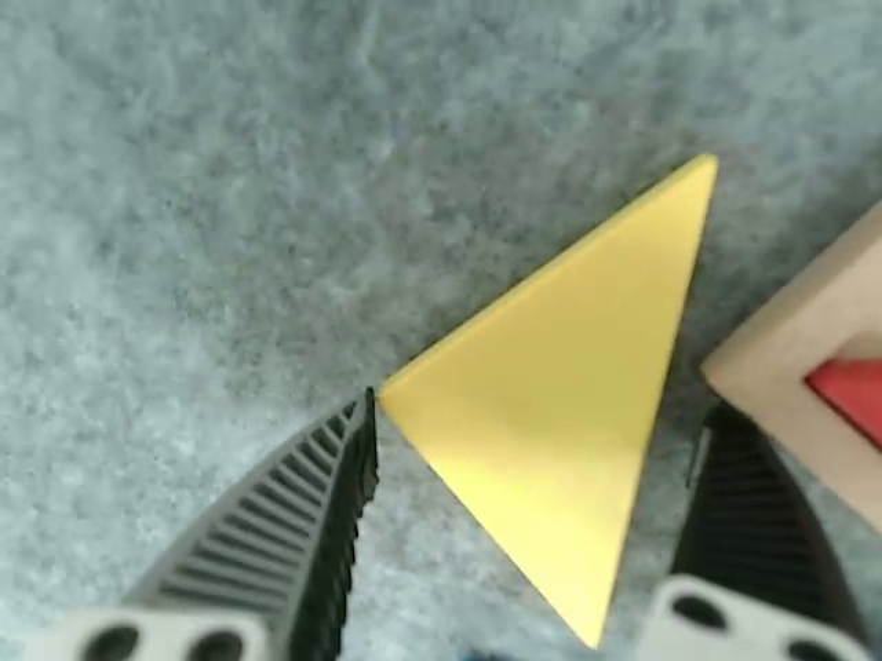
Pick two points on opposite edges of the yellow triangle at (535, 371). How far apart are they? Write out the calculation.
Physical span ≈ 4.7 cm
Edges: (433, 346), (659, 403)
Span in pixels = √((659 − 433)² + (403 − 346)²) = 233 px
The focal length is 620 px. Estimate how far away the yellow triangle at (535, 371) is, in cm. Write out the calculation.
Distance from the camera = focal length × physical span / span in pixels = 620 × 4.7 / 233 = 12.5 cm
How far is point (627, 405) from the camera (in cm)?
12.7
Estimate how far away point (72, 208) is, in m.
0.137
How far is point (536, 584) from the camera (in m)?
0.145
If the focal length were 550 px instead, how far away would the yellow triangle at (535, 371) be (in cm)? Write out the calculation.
Distance from the camera = focal length × physical span / span in pixels = 550 × 4.7 / 233 = 11.1 cm
